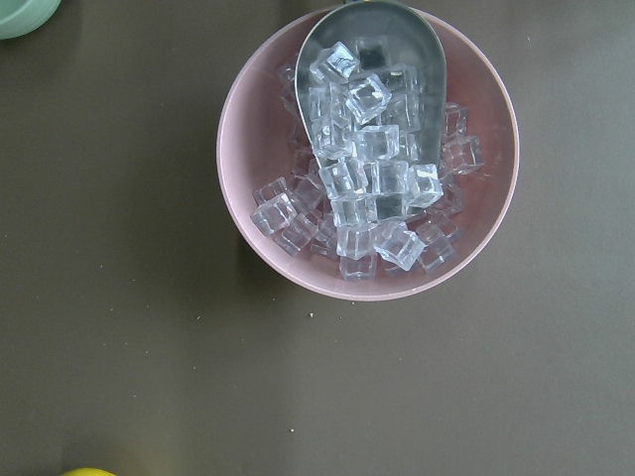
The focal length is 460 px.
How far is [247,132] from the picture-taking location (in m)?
0.34

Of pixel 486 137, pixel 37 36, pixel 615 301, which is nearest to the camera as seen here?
pixel 486 137

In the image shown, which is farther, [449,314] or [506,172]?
[449,314]

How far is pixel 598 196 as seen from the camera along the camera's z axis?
39.0 centimetres

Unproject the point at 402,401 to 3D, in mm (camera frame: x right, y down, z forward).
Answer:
(71, 140, 390)

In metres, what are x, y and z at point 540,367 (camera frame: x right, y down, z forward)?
(0.187, 0.110, 0.387)

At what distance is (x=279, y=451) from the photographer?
392 mm

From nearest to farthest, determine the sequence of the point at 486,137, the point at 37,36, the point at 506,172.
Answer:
1. the point at 506,172
2. the point at 486,137
3. the point at 37,36

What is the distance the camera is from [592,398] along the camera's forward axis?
384 mm

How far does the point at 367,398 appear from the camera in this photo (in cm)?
39.1

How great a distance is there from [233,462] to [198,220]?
211 millimetres

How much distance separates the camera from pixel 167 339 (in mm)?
399

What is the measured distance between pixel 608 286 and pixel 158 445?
0.41 metres

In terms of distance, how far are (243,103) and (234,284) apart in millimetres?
156

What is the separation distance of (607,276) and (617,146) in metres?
0.11

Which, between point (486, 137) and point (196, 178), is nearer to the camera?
point (486, 137)

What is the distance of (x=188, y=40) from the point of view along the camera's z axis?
1.338 ft

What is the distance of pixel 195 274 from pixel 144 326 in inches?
2.53

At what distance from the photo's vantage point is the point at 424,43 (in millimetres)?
294

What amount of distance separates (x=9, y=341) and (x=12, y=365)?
21 mm

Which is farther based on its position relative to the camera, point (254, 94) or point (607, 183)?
point (607, 183)

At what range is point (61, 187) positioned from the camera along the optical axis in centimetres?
40.7

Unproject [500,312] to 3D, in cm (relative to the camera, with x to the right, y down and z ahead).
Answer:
(15.4, 6.5, 38.9)
